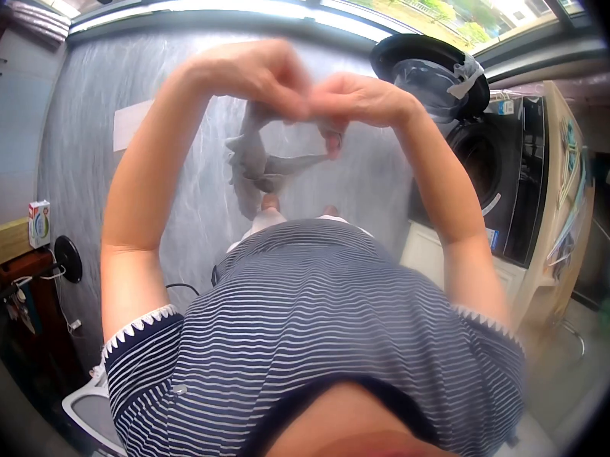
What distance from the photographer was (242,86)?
0.16m

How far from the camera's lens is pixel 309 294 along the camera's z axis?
20.4cm

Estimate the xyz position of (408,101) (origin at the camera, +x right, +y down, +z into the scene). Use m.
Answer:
(0.112, -0.133, 0.204)

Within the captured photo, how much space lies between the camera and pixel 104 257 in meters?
0.18

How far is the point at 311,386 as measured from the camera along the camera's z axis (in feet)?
0.43

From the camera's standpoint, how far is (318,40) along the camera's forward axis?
98.8 cm

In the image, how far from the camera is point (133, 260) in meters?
0.20

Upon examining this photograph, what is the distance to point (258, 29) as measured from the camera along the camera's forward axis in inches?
36.32

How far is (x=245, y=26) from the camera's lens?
901 mm

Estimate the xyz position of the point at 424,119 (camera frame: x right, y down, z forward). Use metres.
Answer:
(0.134, -0.118, 0.214)

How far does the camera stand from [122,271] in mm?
186

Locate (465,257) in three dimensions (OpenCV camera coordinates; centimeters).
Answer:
(19.0, 3.6, 22.9)
